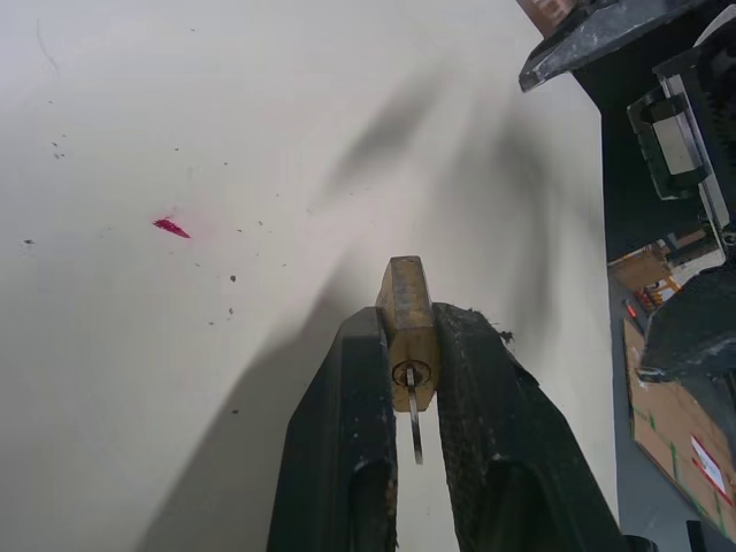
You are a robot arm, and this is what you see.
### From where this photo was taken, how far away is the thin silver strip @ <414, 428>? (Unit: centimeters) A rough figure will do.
9 cm

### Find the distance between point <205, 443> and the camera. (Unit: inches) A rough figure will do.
3 in

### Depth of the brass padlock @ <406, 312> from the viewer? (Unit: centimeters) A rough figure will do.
9 cm

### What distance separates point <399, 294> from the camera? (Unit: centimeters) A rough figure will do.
10 cm

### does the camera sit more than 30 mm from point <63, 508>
Yes

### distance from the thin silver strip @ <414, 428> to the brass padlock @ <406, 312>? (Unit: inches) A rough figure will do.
1 in

